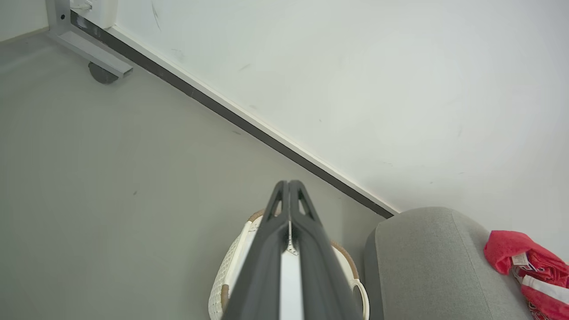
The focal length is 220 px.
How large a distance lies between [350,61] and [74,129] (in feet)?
2.256

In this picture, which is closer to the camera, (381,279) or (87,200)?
(87,200)

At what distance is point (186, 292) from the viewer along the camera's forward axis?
42.1cm

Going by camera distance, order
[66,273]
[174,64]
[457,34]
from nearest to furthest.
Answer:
1. [66,273]
2. [457,34]
3. [174,64]

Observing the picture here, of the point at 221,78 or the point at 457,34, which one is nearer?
the point at 457,34

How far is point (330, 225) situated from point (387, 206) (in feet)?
1.071

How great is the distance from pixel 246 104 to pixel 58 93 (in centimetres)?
47.1

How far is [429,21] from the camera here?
19.09 inches

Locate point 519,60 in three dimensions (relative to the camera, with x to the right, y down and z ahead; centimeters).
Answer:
(57.8, -26.7, 49.8)

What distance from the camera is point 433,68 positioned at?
54.9 centimetres

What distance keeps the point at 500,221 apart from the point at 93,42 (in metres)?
1.611

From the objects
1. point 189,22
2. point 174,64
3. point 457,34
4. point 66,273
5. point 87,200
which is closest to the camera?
point 66,273

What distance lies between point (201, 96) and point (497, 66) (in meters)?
0.834

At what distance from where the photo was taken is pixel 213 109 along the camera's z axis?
741 mm

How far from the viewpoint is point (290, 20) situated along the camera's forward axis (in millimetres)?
532

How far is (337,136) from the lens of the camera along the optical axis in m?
0.738

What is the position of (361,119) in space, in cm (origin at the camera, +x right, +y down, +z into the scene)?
(24.1, -15.7, 68.2)

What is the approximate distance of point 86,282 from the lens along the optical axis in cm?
35.1

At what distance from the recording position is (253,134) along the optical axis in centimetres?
78.5

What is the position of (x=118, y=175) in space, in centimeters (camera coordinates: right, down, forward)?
(-37.1, 1.4, 47.1)

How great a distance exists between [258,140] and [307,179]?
236 millimetres

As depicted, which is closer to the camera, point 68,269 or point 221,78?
point 68,269

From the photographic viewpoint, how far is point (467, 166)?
726 mm
